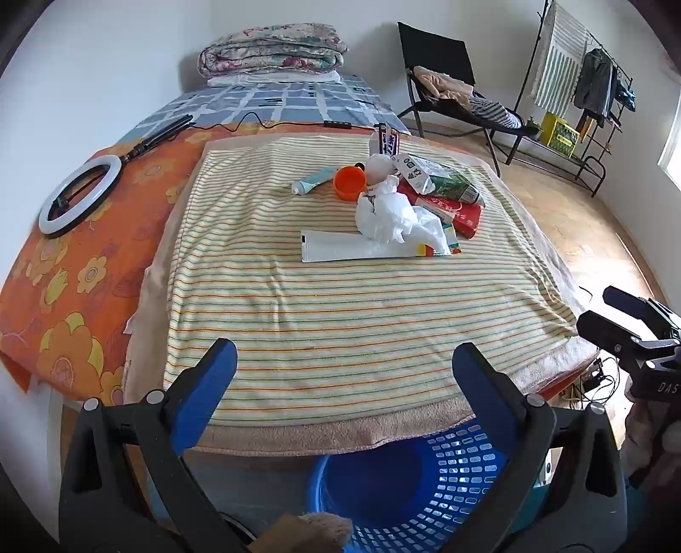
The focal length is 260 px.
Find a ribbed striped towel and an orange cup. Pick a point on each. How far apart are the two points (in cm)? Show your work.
Ribbed striped towel: pixel (340, 306), depth ~ 25.1 cm
Orange cup: pixel (349, 181), depth ~ 34.4 cm
Gap in the image plane ~ 15.5 cm
Depth gap = 34.4 - 25.1 = 9.3 cm
Straight-line distance = sqrt(gap in the image plane**2 + depth gap**2) = sqrt(15.5**2 + 9.3**2) = 18.1 cm
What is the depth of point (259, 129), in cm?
52.1
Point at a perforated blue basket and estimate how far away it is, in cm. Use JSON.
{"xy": [425, 481], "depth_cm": 35.8}
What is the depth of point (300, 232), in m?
0.307
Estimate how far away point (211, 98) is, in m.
0.803
